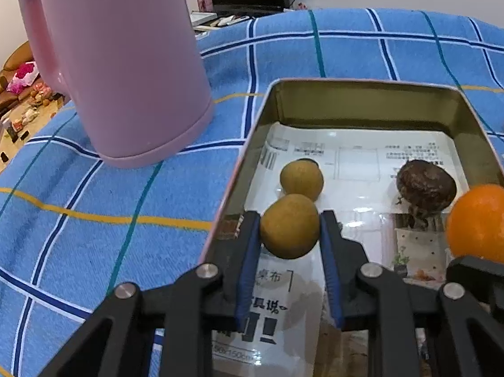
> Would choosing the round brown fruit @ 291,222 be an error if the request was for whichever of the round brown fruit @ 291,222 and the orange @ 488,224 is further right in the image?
yes
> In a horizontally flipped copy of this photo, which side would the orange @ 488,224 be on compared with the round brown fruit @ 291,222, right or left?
left
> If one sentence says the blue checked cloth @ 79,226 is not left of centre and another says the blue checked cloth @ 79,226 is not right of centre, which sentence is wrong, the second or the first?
the first
